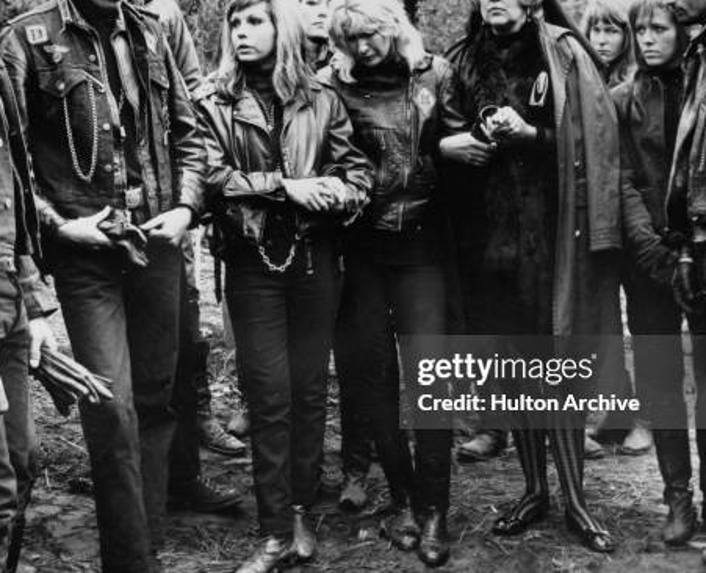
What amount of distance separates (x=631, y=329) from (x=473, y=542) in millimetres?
1117

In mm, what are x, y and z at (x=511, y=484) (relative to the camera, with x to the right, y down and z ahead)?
(672, 842, 4871)

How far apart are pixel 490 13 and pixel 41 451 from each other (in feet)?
8.60

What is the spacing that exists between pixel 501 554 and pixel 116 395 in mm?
1731

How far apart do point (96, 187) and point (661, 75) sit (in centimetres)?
239

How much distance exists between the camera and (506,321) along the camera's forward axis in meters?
4.77

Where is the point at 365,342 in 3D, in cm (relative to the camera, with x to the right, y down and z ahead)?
(5, 23, 471)

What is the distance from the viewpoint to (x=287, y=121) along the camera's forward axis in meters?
4.57

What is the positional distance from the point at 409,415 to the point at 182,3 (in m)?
1.98

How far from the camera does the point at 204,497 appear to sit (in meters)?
4.79

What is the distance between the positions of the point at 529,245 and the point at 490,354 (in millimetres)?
486

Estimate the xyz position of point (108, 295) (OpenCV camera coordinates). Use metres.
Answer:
(-0.97, 0.03, 4.47)

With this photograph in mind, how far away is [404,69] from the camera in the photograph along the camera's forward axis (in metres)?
4.67

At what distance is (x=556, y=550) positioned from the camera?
4.80m

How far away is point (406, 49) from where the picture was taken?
4.67 metres

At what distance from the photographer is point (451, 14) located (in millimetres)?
4774

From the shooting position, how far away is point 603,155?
473 centimetres

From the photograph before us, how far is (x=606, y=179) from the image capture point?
473 cm
